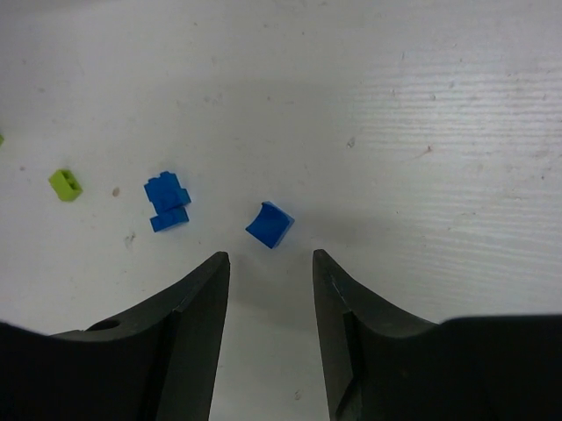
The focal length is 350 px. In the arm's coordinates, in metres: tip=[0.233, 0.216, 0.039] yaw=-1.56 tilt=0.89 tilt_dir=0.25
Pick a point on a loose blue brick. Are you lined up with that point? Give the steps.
Loose blue brick: pixel (270, 224)
Going straight down, the gripper lands at: (283, 252)
Offset right in the image: about -0.005 m
Offset up in the image: about 0.013 m
Image right, in the arm's axes = (cos(yaw), sin(yaw)) = (cos(-1.56), sin(-1.56)) = (0.011, -1.000)
Image up, in the arm's axes = (-sin(yaw), cos(yaw)) = (1.000, 0.011)
Move = offset right * image right + offset up * image up = -0.005 * (0.011, -1.000) + 0.013 * (1.000, 0.011) = (0.013, 0.005) m
Goal = tip + move = (0.233, 0.216) + (0.013, 0.005) = (0.246, 0.221) m
Length of the move = sqrt(0.013^2 + 0.005^2) = 0.014 m
Lined up (within 0.02 m)? 0.014 < 0.02, so yes
